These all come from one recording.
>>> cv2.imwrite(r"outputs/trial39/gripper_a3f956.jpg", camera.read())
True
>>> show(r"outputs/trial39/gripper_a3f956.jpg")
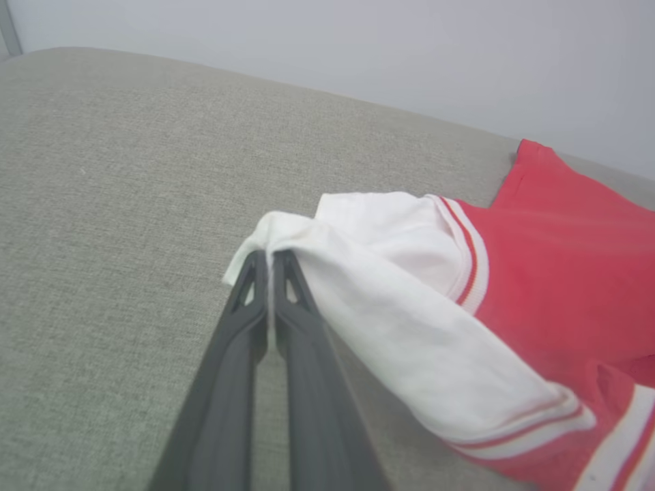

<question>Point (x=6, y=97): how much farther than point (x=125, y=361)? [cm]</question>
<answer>10.8</answer>
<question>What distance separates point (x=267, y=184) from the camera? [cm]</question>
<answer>23.5</answer>
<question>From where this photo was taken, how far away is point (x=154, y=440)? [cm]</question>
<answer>12.5</answer>
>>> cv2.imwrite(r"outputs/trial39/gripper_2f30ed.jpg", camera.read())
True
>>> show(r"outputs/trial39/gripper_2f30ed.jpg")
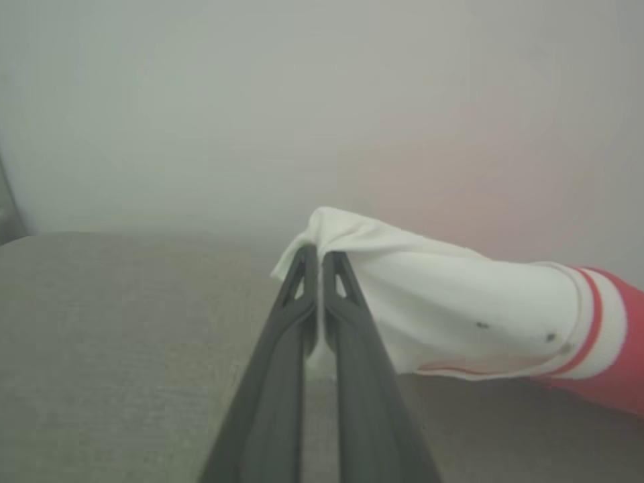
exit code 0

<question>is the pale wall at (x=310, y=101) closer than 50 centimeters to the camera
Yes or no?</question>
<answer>Yes.</answer>
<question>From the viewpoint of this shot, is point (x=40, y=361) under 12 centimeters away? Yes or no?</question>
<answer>No.</answer>
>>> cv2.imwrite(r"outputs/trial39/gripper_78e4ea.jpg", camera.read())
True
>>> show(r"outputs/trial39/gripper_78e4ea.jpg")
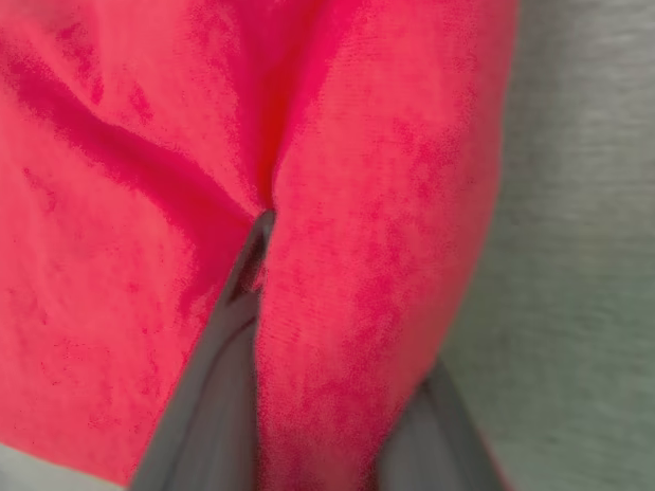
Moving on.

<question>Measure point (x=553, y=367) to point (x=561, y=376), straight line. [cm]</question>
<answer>0.2</answer>
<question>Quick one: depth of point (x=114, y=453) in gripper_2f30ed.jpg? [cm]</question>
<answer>18.3</answer>
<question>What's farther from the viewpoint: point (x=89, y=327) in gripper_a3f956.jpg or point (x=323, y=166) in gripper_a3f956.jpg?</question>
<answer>point (x=323, y=166) in gripper_a3f956.jpg</answer>
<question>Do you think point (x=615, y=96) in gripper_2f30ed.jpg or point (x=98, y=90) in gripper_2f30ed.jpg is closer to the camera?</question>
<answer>point (x=615, y=96) in gripper_2f30ed.jpg</answer>
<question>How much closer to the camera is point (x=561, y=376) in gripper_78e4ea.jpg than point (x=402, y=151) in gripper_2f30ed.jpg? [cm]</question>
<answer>31.1</answer>
